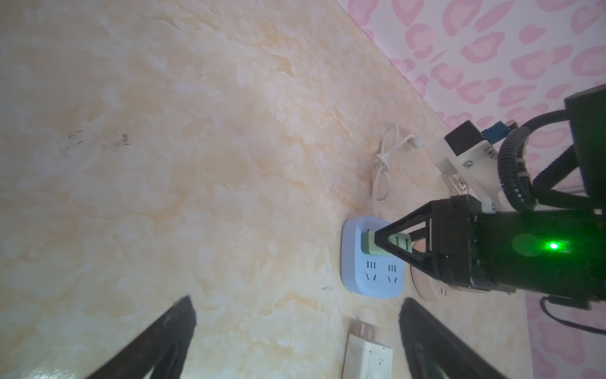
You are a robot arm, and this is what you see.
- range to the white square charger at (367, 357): 24.6 cm.
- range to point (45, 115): 17.3 cm.
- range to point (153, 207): 19.8 cm.
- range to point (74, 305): 16.0 cm.
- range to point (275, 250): 24.9 cm.
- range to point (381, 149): 39.0 cm.
